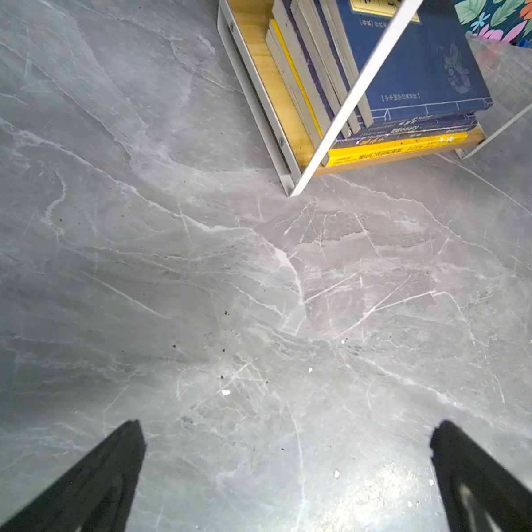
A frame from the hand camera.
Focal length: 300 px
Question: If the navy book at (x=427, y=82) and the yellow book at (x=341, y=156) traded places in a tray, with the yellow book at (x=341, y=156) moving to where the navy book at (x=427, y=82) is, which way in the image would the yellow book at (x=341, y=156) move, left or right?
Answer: Right

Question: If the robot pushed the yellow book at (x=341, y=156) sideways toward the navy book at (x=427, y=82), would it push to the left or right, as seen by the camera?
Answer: Right

